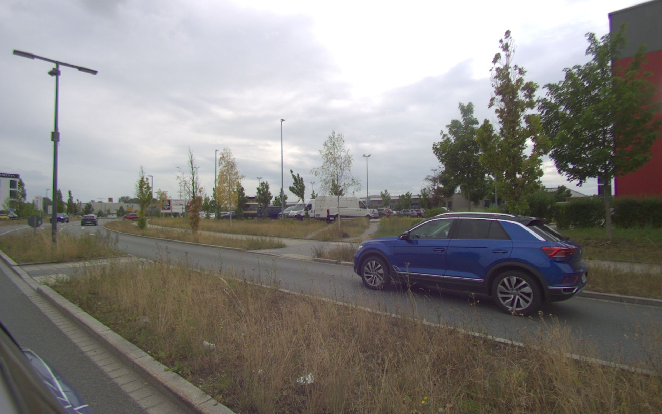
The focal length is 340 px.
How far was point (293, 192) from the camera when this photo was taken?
102ft

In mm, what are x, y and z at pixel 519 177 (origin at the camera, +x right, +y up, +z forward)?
(4947, 697, 8780)

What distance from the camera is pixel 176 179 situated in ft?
136

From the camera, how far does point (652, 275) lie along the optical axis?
4389mm

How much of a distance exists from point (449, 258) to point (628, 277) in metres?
2.31

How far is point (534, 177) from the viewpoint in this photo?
28.7 ft

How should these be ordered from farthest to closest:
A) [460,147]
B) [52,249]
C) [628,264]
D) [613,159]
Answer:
[460,147] > [613,159] > [52,249] > [628,264]

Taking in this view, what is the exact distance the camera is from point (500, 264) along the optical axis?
536cm

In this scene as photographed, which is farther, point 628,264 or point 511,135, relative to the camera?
point 511,135

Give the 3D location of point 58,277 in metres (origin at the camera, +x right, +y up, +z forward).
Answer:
(-6.00, -1.57, 7.70)

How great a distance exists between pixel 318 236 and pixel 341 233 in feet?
5.30

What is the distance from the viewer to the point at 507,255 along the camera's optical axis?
17.3 feet

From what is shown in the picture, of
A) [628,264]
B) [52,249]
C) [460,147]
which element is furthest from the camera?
[460,147]

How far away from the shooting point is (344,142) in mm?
22450

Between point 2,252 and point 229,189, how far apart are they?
18793mm

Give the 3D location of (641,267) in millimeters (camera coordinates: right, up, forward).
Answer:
(4007, -759, 4365)

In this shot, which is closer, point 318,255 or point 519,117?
point 519,117

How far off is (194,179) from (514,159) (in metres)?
17.7

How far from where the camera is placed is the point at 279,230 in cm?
2479

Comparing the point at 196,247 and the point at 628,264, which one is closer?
the point at 628,264

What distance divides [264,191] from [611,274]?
35.2 m

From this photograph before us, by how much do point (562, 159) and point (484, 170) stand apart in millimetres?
3682

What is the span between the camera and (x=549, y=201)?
59.4 ft
